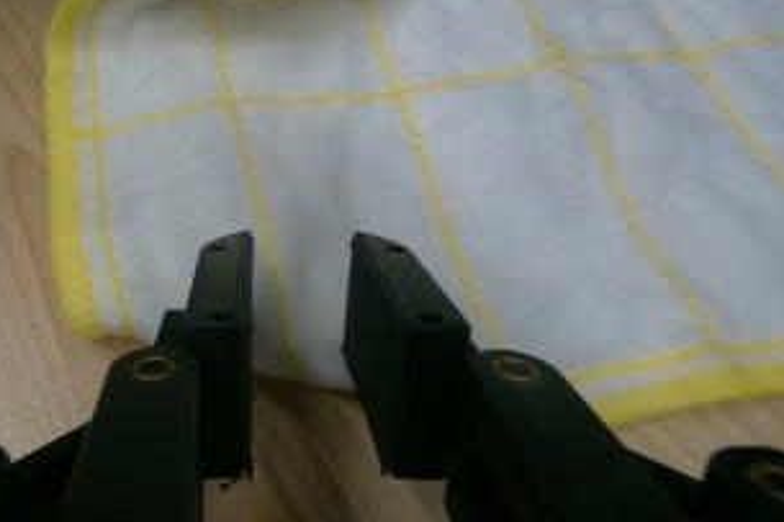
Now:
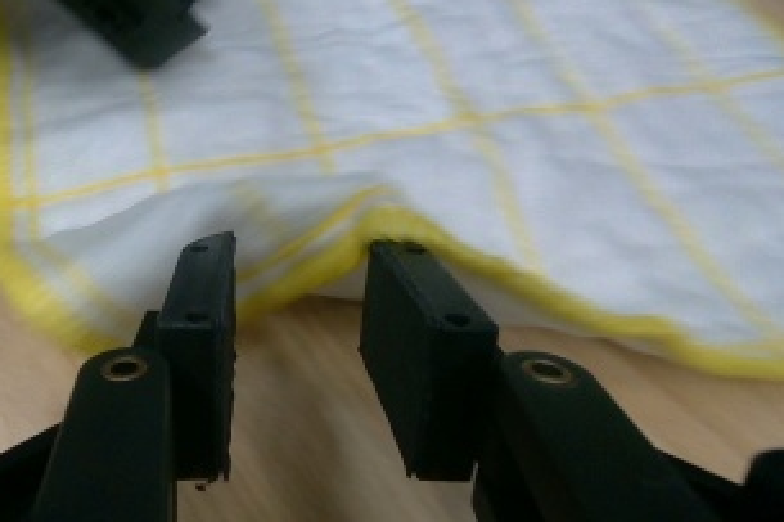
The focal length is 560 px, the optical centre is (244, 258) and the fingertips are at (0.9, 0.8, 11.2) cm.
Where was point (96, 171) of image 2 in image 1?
[164, 103]
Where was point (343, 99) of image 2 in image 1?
[423, 39]
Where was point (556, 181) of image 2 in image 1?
[655, 129]
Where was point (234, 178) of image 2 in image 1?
[308, 119]
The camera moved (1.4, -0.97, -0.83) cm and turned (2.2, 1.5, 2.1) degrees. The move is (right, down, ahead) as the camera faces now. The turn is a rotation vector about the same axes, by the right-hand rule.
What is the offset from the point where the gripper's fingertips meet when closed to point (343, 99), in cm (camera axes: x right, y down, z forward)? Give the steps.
Same point in image 1: (423, 39)
Lens distortion: small
Corrected for the turn = (423, 39) rotated by (-2.2, -1.5, -2.1) degrees = (397, 59)
Disparity in x = 397 - 343 = 54 px
Pixels from centre = 397 - 244 = 153 px
Depth = (focal length * move right - pixels from centre * move ahead) / disparity = (560 * 1.4 - 153 * (-0.83)) / 54 = (784 - (-126.99)) / 54 = 910.99 / 54 = 16.9 cm
Right of the camera = (x - centre x) * depth / focal length = (343 - 244) * 16.9 / 560 = 3.0 cm
Down from the camera = (y - centre y) * depth / focal length = (99 - 258) * 16.9 / 560 = -4.8 cm
Offset = (right, down, depth) - fingertips = (3.0, -4.8, 16.9) - (0.9, 0.8, 11.2) = (2.1, -5.6, 5.7) cm
If I closed now, would that point be between the fingertips? no
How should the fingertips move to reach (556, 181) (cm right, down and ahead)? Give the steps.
Same point in image 1: (655, 129)
Lens distortion: small
Corrected for the turn = (655, 129) rotated by (-2.2, -1.5, -2.1) degrees = (625, 139)
Disparity in x = 625 - 556 = 69 px
Pixels from centre = 625 - 244 = 381 px
Depth = (focal length * move right - pixels from centre * move ahead) / disparity = (560 * 1.4 - 381 * (-0.83)) / 69 = (784 - (-316.23)) / 69 = 1100.23 / 69 = 15.9 cm
Right of the camera = (x - centre x) * depth / focal length = (556 - 244) * 15.9 / 560 = 8.9 cm
Down from the camera = (y - centre y) * depth / focal length = (181 - 258) * 15.9 / 560 = -2.2 cm
Offset = (right, down, depth) - fingertips = (8.9, -2.2, 15.9) - (0.9, 0.8, 11.2) = (8.0, -3.0, 4.7) cm
If I closed now, would that point be between the fingertips? no
